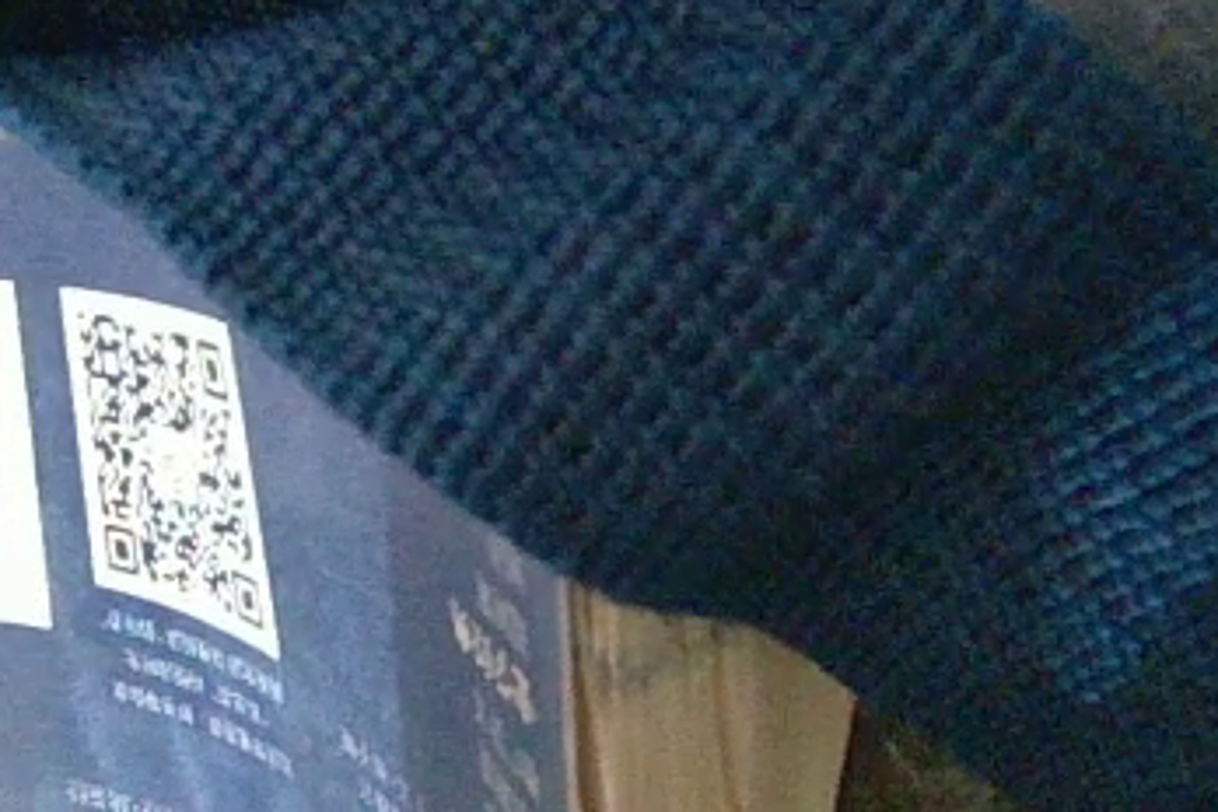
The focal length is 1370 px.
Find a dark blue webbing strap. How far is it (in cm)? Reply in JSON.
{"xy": [876, 330], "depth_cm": 6.0}
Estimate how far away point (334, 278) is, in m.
0.065
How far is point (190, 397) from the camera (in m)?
0.098
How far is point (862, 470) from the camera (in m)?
0.062
